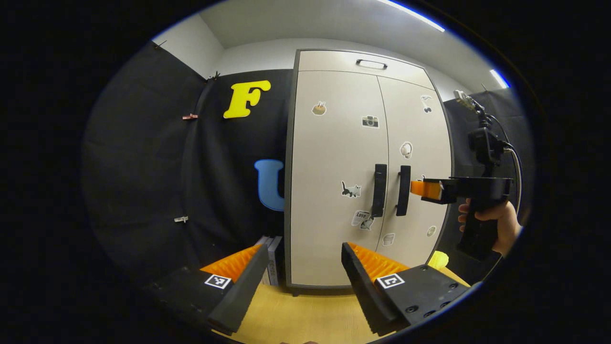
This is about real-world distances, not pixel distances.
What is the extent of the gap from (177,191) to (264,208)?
0.553 m

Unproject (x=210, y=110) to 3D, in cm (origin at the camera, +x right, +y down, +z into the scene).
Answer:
(-60.9, -47.0, 77.1)

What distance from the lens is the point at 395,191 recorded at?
359 millimetres

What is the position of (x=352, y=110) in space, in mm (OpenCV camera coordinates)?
(130, -200, 373)

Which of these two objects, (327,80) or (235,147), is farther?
(235,147)

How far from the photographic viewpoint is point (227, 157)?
78.9 centimetres

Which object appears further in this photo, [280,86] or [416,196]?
[280,86]

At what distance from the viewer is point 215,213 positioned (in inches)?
31.24

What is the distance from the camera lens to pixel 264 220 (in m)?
0.813

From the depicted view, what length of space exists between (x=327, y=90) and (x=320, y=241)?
49.5 cm

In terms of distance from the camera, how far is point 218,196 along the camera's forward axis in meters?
0.786

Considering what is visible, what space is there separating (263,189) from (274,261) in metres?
0.430

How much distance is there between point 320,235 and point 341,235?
5.8cm

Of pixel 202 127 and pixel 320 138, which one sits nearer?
pixel 320 138

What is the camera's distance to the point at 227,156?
79.0 cm

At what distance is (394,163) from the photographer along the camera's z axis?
0.358 m

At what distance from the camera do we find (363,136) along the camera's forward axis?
370mm

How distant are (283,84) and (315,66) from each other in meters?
0.507

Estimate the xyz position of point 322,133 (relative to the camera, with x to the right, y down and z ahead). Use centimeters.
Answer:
(4.7, -12.3, 38.2)

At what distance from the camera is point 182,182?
2.318 ft

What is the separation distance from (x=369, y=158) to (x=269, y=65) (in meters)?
1.057
